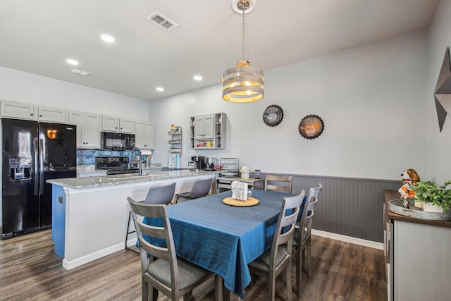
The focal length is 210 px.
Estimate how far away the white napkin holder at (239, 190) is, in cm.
223.2
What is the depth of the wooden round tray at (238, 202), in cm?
215.4
